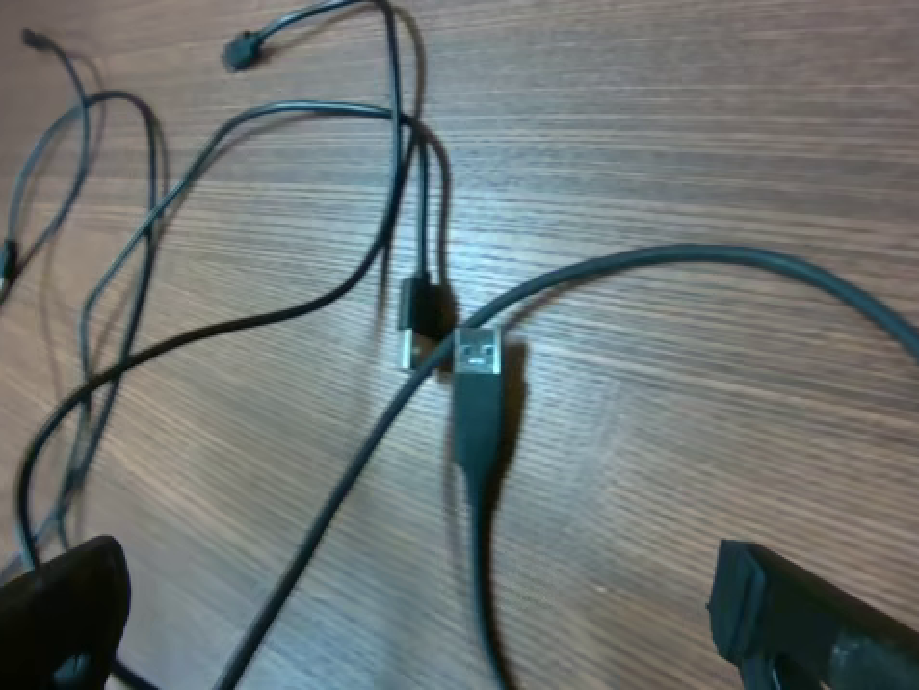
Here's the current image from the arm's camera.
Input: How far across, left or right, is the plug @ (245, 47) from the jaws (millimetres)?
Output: Left 80 mm.
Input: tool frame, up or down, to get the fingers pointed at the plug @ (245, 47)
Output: Up.
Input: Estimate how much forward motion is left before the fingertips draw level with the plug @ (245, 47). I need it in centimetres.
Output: 22.2 cm.
